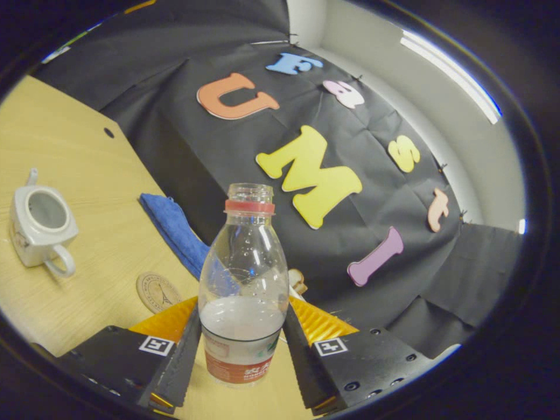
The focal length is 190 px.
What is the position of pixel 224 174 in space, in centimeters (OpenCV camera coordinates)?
(-19.0, -14.3, 62.6)

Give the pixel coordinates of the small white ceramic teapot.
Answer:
[42, 233]

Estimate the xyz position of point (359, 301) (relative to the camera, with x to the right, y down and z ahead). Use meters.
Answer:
(0.358, 0.428, 0.658)

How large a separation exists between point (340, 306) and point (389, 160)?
0.800m

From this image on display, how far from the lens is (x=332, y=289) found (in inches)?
26.25

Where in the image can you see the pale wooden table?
(45, 145)

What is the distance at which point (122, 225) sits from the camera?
0.804 ft

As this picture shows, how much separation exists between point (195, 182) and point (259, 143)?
0.961 ft

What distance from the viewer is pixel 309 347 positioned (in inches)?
2.65

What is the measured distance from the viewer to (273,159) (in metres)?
0.676

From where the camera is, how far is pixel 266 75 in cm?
75.3

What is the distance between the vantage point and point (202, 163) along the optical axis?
24.08 inches

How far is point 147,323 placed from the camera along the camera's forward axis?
6.7cm

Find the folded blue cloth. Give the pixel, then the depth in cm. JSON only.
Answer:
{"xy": [174, 230], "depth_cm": 37.4}

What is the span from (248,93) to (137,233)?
0.814 m

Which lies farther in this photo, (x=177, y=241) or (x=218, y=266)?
(x=177, y=241)

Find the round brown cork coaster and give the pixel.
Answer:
(158, 291)

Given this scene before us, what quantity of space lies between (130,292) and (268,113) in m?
0.822

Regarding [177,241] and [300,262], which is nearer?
[177,241]

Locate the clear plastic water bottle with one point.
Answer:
(242, 291)

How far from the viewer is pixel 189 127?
61.8 centimetres

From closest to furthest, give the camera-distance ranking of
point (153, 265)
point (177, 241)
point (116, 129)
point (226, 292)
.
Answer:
point (226, 292) → point (153, 265) → point (177, 241) → point (116, 129)
